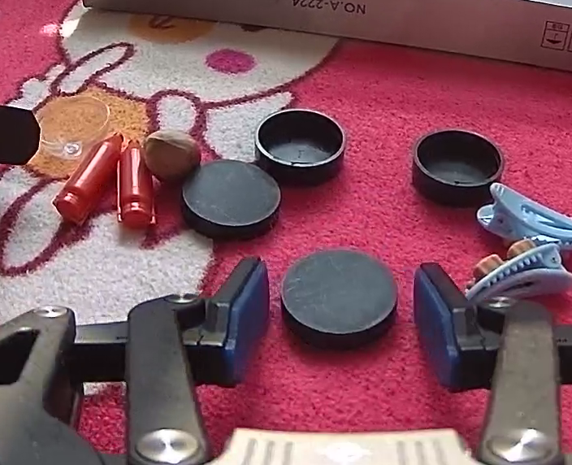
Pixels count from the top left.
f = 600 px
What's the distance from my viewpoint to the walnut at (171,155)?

About 200 millimeters.

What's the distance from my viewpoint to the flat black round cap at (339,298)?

About 154 millimeters.

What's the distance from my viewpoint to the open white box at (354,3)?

About 278 millimeters.

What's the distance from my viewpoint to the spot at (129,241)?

About 191 millimeters.

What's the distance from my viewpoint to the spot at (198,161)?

About 205 millimeters.

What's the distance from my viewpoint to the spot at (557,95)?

About 258 millimeters.

